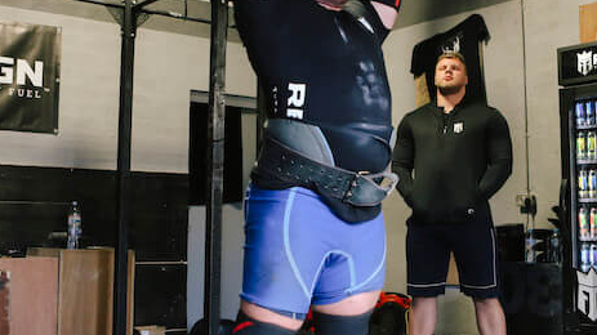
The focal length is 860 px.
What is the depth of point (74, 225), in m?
5.70
